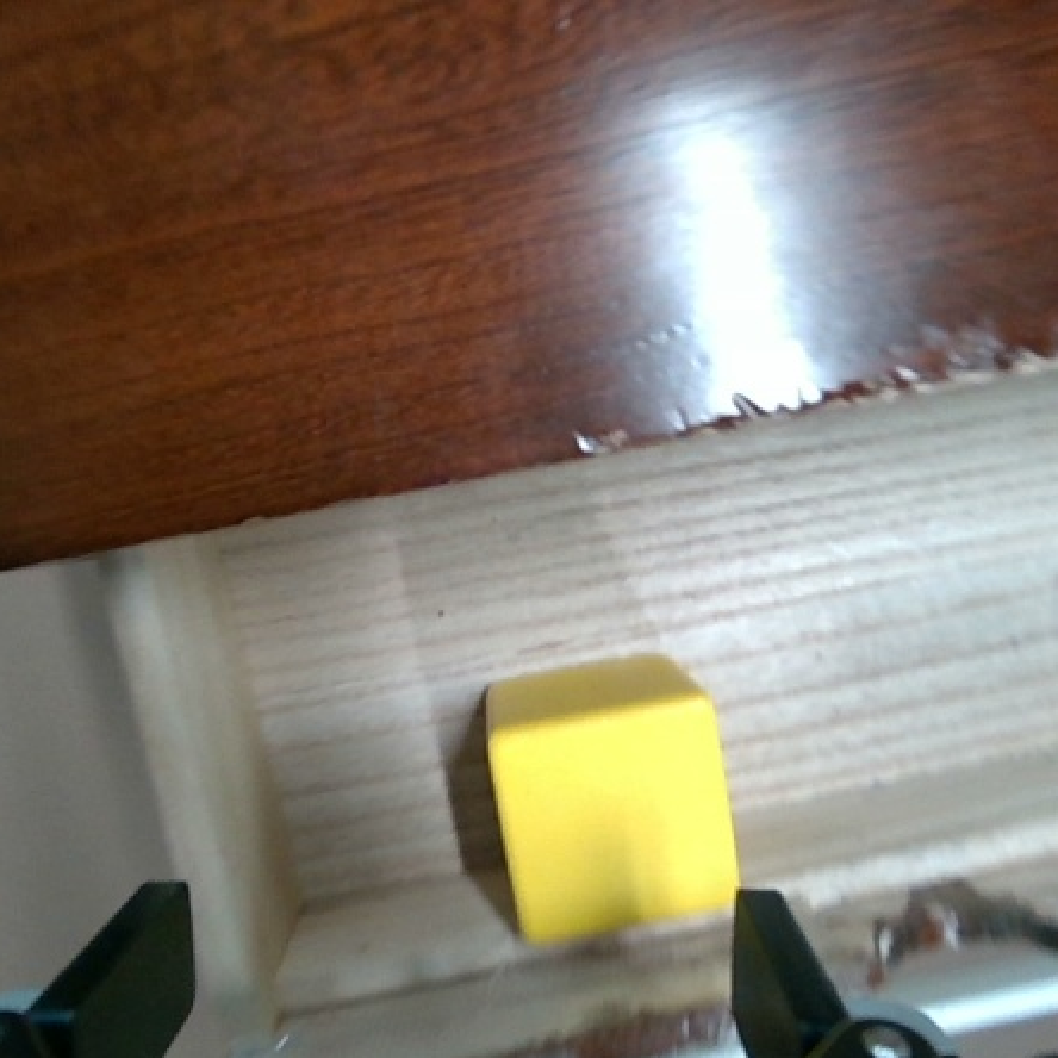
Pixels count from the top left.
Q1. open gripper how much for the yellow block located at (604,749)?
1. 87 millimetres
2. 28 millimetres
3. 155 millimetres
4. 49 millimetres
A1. 4

